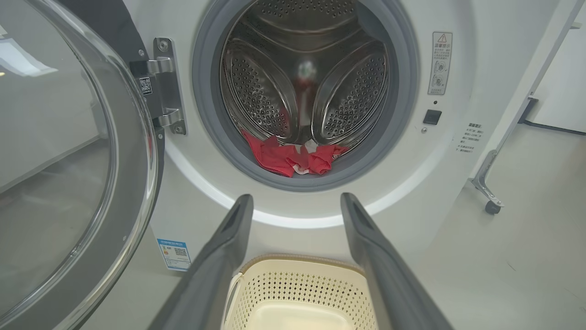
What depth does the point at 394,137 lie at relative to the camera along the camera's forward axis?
33.2cm

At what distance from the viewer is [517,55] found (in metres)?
0.256

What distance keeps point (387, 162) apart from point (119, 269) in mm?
362

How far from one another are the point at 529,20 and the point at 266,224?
465 mm

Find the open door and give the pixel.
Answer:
[60,183]

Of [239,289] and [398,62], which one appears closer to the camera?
[398,62]

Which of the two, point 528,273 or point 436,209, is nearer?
point 436,209

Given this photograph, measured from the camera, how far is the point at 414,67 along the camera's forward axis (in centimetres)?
27.8

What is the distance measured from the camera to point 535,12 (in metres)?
0.233

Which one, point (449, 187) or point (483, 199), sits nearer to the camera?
point (449, 187)

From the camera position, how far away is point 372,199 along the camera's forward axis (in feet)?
1.255

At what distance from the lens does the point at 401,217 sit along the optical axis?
403 mm

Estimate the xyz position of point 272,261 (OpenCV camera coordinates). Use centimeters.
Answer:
(-4.5, 17.4, 46.1)

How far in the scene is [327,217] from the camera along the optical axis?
41.4cm

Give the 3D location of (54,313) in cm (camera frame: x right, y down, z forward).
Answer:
(-19.0, 10.8, 16.4)

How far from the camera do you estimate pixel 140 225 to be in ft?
0.696

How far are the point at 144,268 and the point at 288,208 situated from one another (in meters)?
0.415

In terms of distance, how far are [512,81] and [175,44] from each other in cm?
43.4
